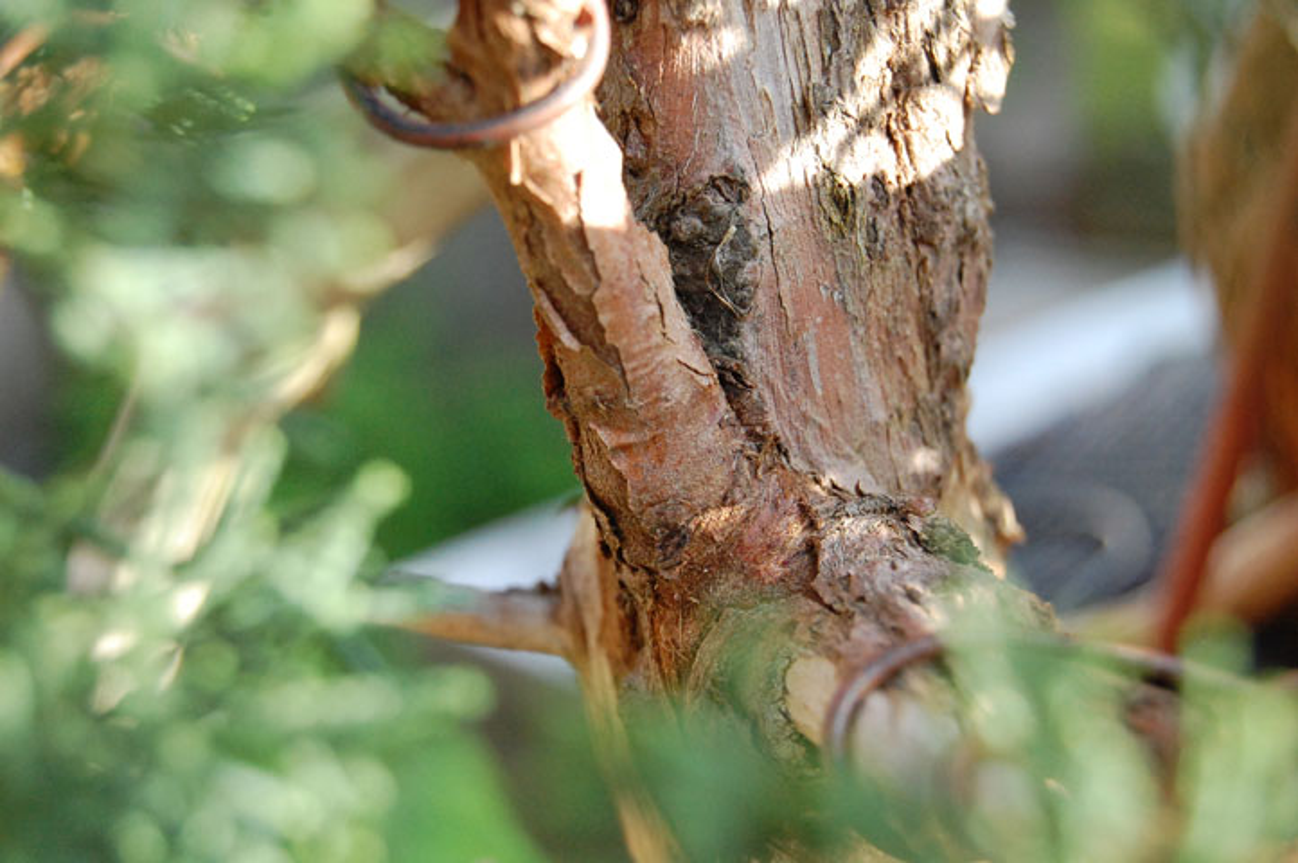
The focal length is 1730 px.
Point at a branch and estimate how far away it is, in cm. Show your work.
Location: (498, 621)
Edges: (398, 621), (567, 630)
Span in the image = sqrt((567 - 398)^2 + (630 - 621)^2) = 169 px
Physical span ≈ 2.2 cm
Depth = focal length * physical span / span in the image = 1730 * 2.2 / 169 = 22.5 cm
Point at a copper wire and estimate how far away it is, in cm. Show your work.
Location: (935, 651)
Edges: (835, 694), (1241, 680)
Span in the image = sqrt((1241 - 835)^2 + (694 - 680)^2) = 406 px
Physical span ≈ 3.8 cm
Depth = focal length * physical span / span in the image = 1730 * 3.8 / 406 = 16.2 cm
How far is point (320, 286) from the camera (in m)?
0.315
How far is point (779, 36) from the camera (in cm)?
19.1
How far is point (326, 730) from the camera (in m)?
0.219
